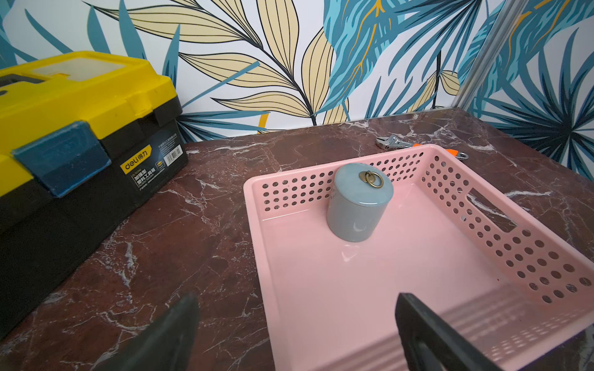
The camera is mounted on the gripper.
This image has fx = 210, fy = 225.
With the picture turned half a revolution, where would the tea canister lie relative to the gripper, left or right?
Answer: left
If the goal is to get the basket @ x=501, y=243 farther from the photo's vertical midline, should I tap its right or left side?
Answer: left
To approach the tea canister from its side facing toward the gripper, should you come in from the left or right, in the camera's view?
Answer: left
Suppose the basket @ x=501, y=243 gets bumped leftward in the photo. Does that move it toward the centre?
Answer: yes
